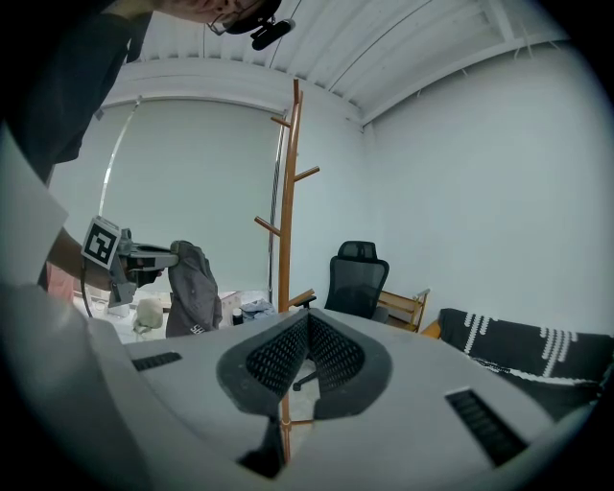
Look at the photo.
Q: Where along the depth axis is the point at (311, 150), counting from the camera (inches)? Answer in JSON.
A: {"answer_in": 53.6}
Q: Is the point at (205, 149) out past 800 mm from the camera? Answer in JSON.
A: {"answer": true}
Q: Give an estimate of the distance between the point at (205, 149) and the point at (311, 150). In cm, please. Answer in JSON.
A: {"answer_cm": 107.8}
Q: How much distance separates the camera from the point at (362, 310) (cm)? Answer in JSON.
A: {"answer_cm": 111.0}
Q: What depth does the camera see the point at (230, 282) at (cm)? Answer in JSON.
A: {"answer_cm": 128.4}
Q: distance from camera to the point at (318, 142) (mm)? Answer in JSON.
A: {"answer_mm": 1405}
